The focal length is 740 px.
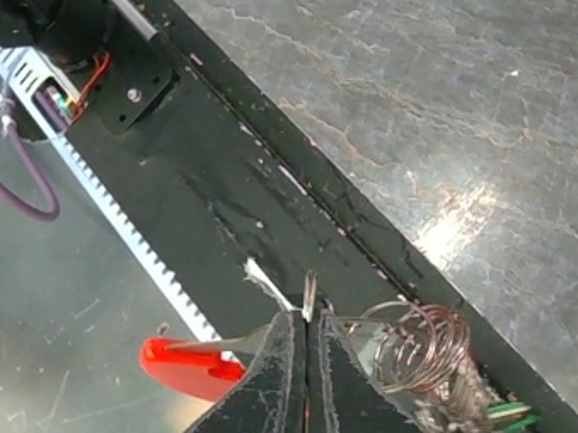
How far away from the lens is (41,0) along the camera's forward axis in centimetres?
51.7

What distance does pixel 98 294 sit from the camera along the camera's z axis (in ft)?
1.858

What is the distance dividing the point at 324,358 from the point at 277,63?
45.5cm

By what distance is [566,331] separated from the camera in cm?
42.2

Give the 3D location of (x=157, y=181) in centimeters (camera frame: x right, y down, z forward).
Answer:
(-9.9, -2.6, 56.6)

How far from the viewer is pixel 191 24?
1.959 ft

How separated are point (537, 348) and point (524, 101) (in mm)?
156

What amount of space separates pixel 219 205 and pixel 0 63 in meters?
0.275

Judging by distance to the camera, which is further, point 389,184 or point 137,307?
point 137,307

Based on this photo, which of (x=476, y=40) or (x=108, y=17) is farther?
(x=108, y=17)

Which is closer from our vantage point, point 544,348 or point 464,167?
point 544,348

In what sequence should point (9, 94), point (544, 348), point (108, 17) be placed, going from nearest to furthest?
point (544, 348) < point (108, 17) < point (9, 94)

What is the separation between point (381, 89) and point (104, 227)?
0.783 ft

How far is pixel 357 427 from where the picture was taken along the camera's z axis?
0.088 metres

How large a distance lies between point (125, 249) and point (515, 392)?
0.996 ft

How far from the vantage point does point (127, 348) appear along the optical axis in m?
0.543

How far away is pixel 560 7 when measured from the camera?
468mm

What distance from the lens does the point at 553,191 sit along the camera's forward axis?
0.444 m

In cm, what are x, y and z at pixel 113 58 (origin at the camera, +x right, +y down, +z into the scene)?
(-14.1, -12.7, 60.3)

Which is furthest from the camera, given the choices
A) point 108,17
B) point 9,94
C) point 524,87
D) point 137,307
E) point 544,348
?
point 9,94

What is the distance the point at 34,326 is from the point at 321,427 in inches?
21.22

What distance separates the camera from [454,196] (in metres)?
0.469

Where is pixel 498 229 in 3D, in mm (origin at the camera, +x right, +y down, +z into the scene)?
(131, 8, 453)
